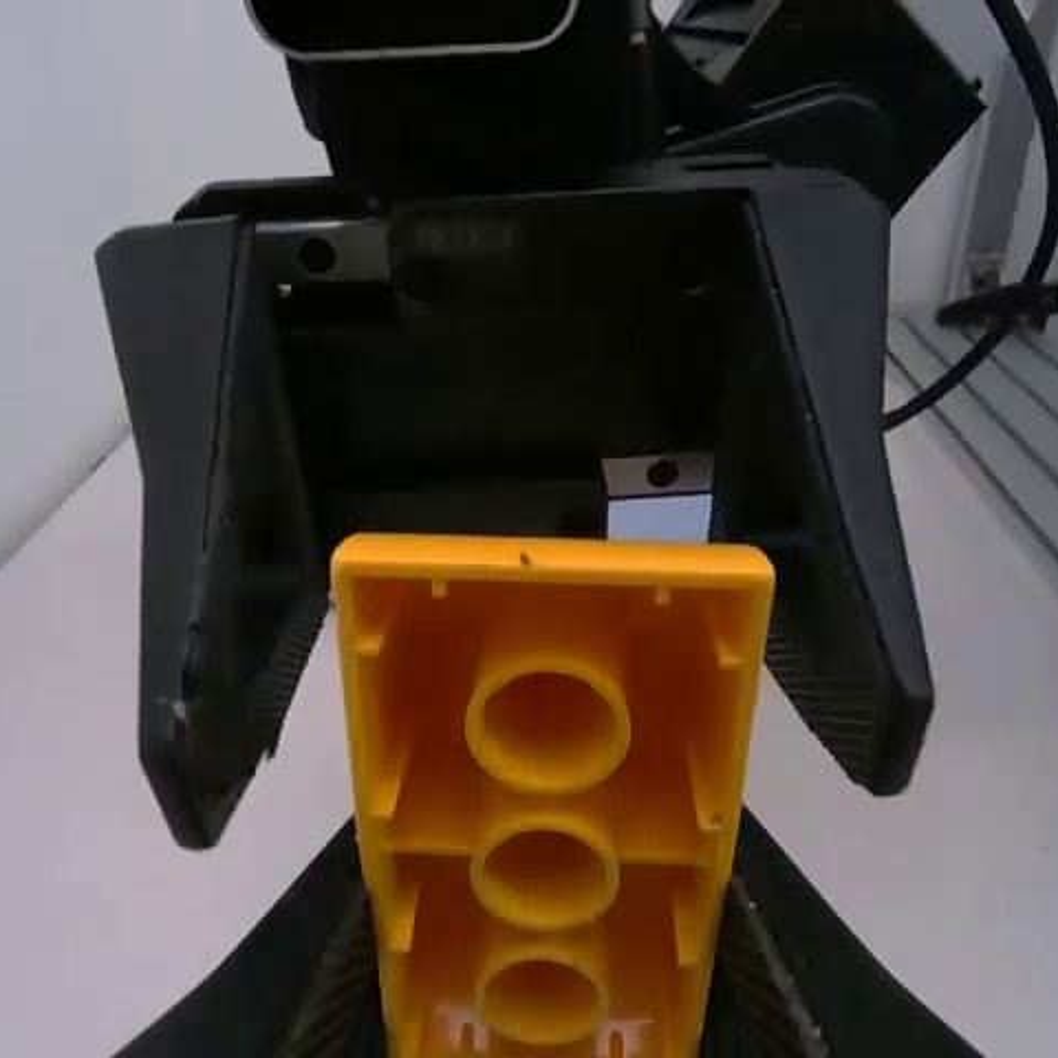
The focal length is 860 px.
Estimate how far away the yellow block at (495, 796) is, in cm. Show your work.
Real size ≈ 3.3 cm
Opposite edges: (355, 796), (739, 796)
Size in pixels = 739 - 355 = 384 px
Distance = focal length × real size / size in pixels = 860 × 3.3 / 384 = 7.4 cm
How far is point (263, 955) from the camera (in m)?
0.06
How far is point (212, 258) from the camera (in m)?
0.11
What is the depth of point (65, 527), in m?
0.62
